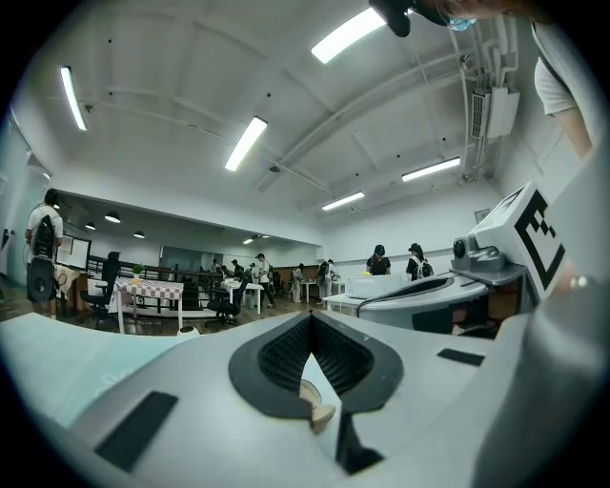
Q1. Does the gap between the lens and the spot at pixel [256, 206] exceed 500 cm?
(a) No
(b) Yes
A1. (a) No

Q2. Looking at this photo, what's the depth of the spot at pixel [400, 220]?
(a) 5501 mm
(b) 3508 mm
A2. (b) 3508 mm

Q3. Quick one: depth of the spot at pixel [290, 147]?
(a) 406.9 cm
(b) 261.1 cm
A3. (b) 261.1 cm

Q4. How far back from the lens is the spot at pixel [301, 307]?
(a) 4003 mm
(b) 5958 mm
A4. (a) 4003 mm

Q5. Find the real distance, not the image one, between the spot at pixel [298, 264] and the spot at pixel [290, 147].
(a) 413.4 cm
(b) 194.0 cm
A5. (a) 413.4 cm

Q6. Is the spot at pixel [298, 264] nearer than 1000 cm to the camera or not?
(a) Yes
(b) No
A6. (a) Yes

